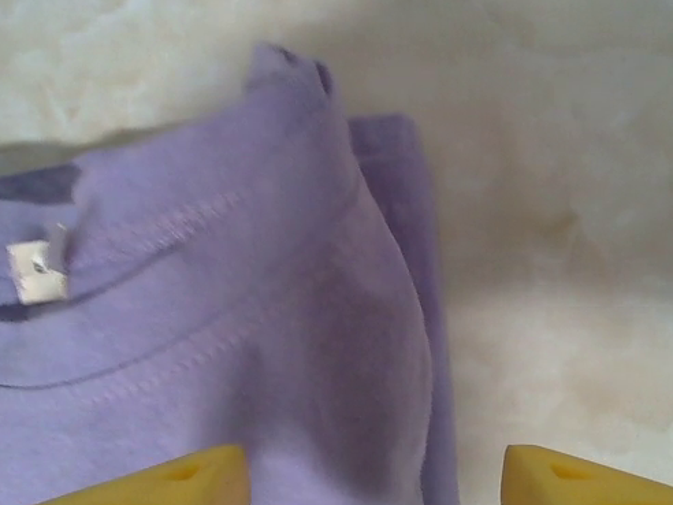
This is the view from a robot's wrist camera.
Roughly how far is pixel x=413, y=221 from pixel x=631, y=294 in the actual scene? Give it in m.
0.062 m
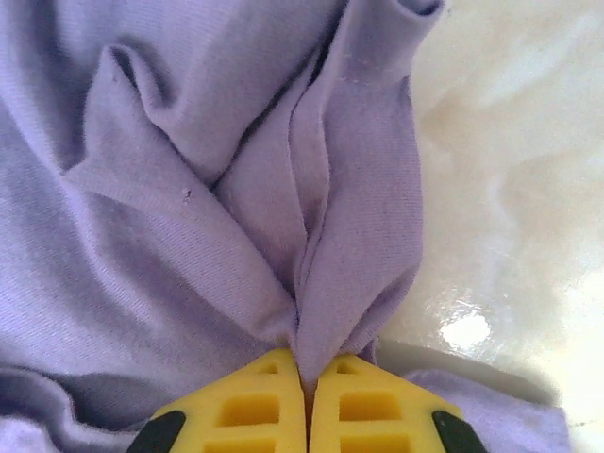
Roughly how far is pixel x=571, y=177 from pixel x=363, y=255 in the actual scene? Give it in m.
0.055 m
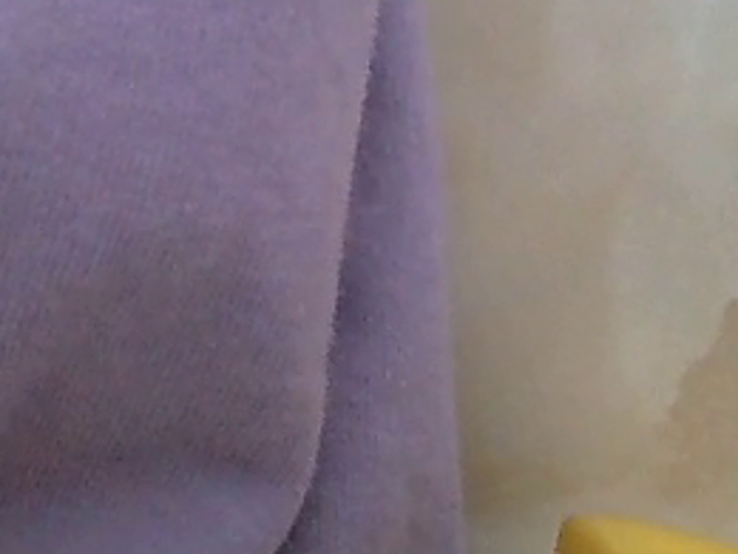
Roughly how far is pixel x=606, y=95 from pixel x=222, y=527 in the actual scene? Give it in m.
0.051 m
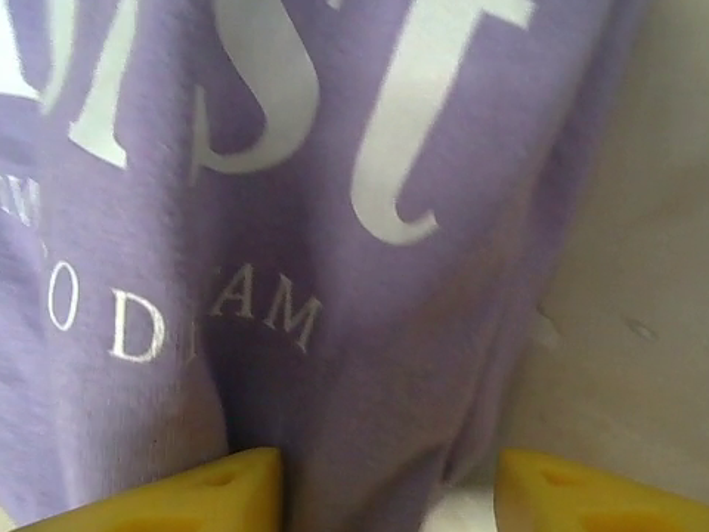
Roughly how far is pixel x=615, y=408 from pixel x=151, y=268 in the actual scene? Give it in m.
0.073 m
